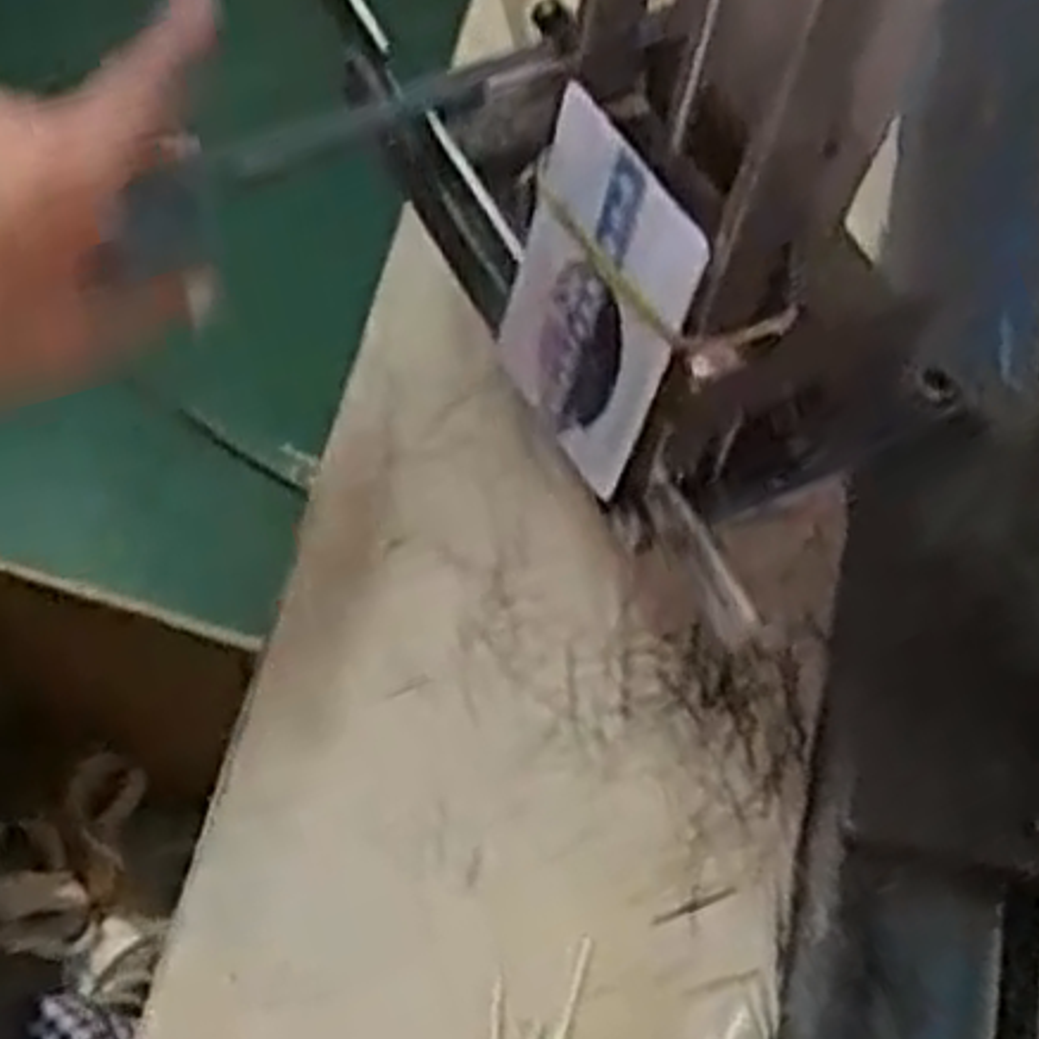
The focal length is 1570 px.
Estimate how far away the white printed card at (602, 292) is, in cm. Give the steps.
Edge pixels: (573, 82), (607, 502)
True size ≈ 9.7 cm
Apparent size = √((607 − 573)² + (502 − 82)²) = 421 px
Distance = focal length × true size ÷ apparent size = 1570 × 9.7 ÷ 421 = 36.2 cm
